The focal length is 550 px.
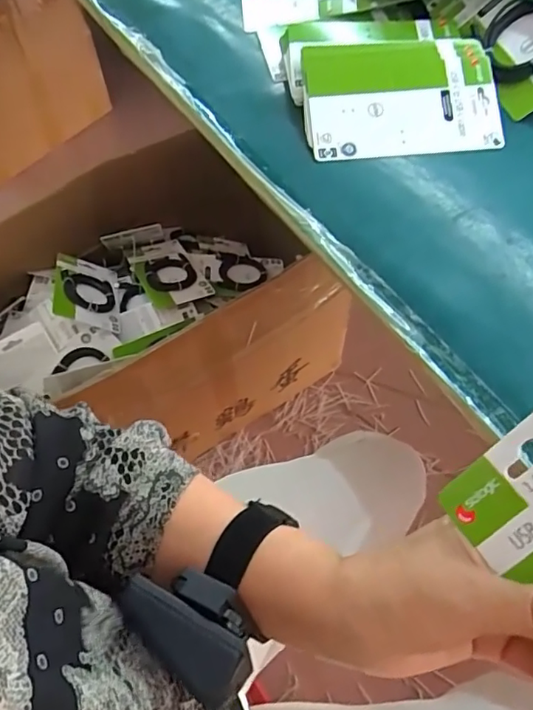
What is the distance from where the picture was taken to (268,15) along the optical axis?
68.5cm

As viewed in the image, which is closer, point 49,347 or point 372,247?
point 372,247

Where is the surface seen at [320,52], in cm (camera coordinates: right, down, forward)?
(5.5, -31.0, 56.1)

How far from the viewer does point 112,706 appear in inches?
8.83

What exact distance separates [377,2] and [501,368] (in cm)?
49.8

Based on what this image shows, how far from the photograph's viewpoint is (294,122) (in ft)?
1.855

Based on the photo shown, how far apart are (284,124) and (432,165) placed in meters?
0.159

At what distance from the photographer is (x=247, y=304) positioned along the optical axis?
0.780m

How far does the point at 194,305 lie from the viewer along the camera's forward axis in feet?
2.901

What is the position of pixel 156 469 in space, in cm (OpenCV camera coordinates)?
(-6.4, 6.7, 32.0)

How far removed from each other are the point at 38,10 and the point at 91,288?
0.953 metres

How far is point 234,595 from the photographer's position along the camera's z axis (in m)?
0.266

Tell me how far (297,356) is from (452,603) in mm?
799

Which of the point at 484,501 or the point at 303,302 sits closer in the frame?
the point at 484,501

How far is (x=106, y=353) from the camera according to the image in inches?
32.16

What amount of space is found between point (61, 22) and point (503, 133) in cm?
135.1

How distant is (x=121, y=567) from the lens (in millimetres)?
306

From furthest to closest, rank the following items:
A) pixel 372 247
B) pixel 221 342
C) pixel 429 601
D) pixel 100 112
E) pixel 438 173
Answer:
1. pixel 100 112
2. pixel 221 342
3. pixel 438 173
4. pixel 372 247
5. pixel 429 601

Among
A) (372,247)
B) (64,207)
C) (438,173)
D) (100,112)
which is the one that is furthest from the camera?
(100,112)

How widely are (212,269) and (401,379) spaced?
544 millimetres

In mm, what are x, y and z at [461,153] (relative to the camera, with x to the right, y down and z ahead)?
(187, -195, 527)

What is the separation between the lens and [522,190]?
49.9 centimetres

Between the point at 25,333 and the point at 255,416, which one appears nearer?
the point at 25,333
